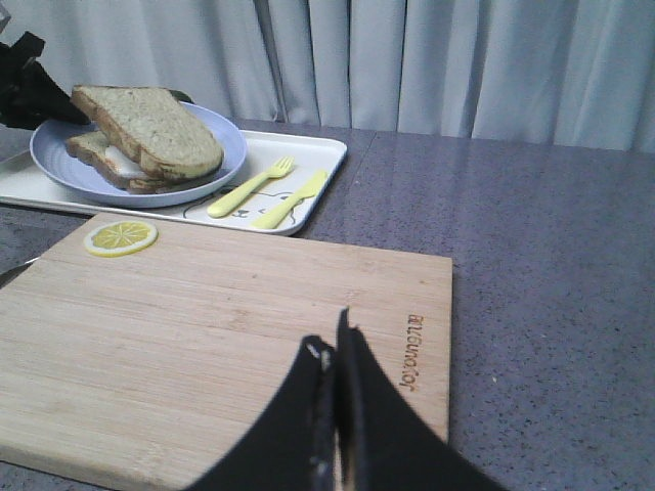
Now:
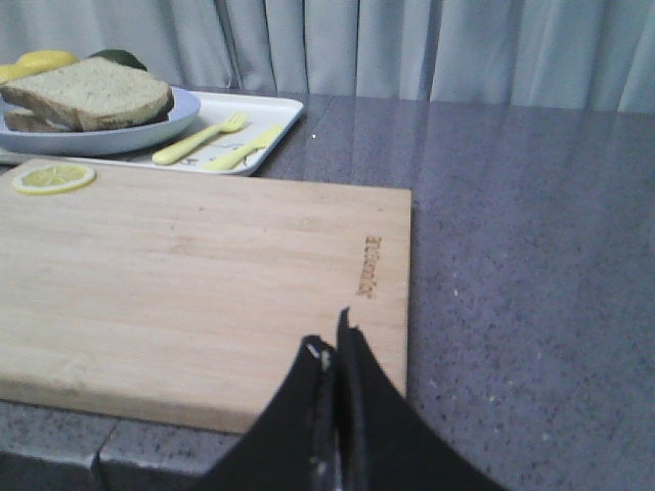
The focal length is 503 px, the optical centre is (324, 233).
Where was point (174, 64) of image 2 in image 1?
[223, 96]
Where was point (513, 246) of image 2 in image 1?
[551, 324]
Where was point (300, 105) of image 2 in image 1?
[344, 147]
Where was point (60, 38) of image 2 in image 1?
[117, 69]
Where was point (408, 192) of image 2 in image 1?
[449, 260]
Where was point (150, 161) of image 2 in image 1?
[206, 213]
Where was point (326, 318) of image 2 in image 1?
hidden
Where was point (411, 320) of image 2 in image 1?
[451, 411]
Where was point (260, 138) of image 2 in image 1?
[306, 186]
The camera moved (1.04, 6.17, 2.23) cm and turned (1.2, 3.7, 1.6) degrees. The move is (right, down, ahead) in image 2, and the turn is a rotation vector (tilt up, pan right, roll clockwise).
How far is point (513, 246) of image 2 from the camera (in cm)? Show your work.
In image 1: (551, 324)
Lens distortion: small
With the camera's turn undone = (551, 324) rotated by (-1.2, -3.7, -1.6) degrees = (516, 327)
Shift in y = 327 - 246 = 81 px
Pixels from centre = 327 - 233 = 94 px
Depth = (focal length * move down - pixels from centre * move ahead) / shift = (503 * 6.17 - 94 * 2.23) / 81 = (3103.51 - 209.62) / 81 = 2893.89 / 81 = 35.7 cm
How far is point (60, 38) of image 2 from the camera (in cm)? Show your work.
In image 1: (117, 69)
Lens distortion: small
With the camera's turn undone = (117, 69) rotated by (-1.2, -3.7, -1.6) degrees = (75, 82)
Shift in y = 82 - 38 = 44 px
Pixels from centre = 82 - 233 = -151 px
Depth = (focal length * move down - pixels from centre * move ahead) / shift = (503 * 6.17 - (-151) * 2.23) / 44 = (3103.51 - (-336.73)) / 44 = 3440.24 / 44 = 78.2 cm
